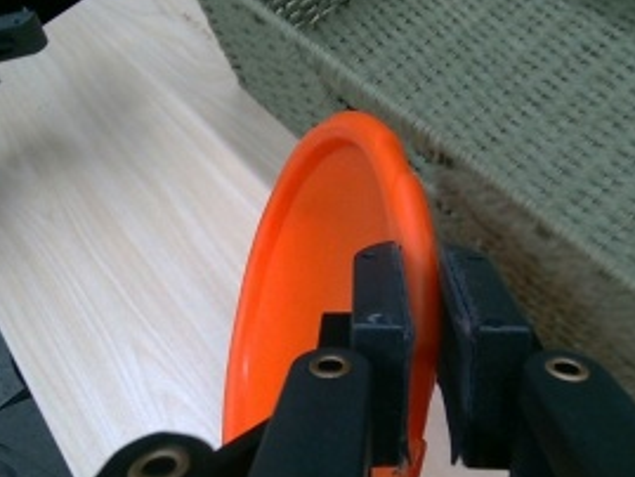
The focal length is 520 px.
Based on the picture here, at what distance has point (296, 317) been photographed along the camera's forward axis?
21.6 cm

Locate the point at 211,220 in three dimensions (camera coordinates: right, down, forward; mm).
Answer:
(-75, -13, 379)

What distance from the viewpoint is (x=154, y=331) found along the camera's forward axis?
13.76 inches

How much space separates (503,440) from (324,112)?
10.18 inches

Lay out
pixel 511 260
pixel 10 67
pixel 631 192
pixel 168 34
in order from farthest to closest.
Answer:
pixel 10 67
pixel 168 34
pixel 631 192
pixel 511 260

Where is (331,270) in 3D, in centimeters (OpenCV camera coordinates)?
(0.6, 1.3, 20.2)

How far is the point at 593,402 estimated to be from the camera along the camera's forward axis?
0.189ft

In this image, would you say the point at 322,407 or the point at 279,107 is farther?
the point at 279,107

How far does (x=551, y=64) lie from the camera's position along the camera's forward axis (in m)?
0.361

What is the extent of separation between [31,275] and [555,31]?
0.432 metres

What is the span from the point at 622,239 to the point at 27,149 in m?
0.469

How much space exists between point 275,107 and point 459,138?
138mm

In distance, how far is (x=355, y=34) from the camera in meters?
0.419

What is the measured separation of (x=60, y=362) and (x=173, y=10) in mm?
335

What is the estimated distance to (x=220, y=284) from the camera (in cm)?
35.3

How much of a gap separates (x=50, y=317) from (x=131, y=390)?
0.090 m

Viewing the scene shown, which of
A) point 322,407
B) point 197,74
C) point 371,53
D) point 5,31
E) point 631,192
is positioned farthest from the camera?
point 197,74

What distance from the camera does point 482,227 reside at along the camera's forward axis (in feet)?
0.768

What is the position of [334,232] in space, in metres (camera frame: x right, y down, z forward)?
(0.007, -0.002, 0.200)

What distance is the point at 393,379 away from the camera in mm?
73

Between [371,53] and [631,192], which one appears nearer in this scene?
[631,192]

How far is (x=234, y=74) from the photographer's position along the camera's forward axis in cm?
41.9

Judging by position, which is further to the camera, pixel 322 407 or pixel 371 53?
pixel 371 53
